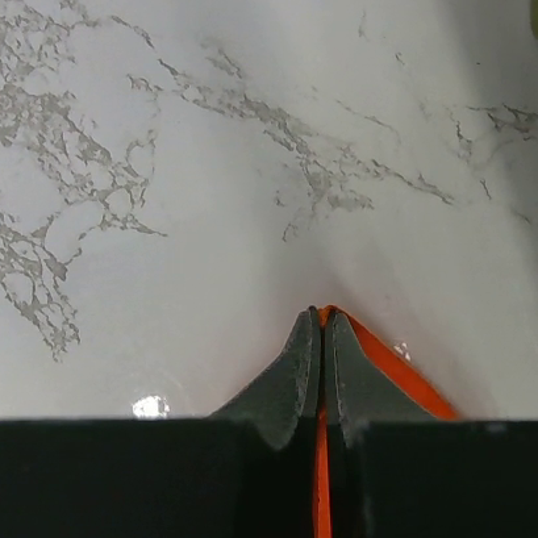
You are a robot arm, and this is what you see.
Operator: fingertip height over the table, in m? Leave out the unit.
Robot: 0.030
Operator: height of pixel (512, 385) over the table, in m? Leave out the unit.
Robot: 0.000
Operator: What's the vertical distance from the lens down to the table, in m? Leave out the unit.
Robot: 0.179
